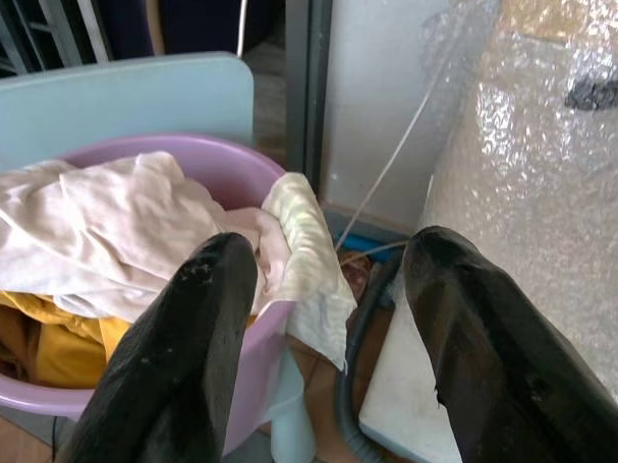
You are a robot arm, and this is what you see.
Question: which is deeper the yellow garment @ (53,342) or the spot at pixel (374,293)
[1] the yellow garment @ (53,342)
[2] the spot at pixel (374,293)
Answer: [2] the spot at pixel (374,293)

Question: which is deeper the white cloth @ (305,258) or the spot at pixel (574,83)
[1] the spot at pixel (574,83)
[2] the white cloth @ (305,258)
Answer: [2] the white cloth @ (305,258)

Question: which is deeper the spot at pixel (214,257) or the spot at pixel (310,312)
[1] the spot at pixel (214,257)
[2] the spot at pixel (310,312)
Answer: [2] the spot at pixel (310,312)

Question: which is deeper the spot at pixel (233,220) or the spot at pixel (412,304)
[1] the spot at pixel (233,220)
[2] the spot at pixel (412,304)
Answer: [1] the spot at pixel (233,220)

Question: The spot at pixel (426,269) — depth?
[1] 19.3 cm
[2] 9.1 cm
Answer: [2] 9.1 cm

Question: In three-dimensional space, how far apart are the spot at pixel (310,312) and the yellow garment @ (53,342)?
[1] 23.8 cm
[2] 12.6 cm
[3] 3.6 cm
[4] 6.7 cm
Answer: [1] 23.8 cm

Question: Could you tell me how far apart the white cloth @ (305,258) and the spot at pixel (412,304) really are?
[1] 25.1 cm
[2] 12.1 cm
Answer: [1] 25.1 cm

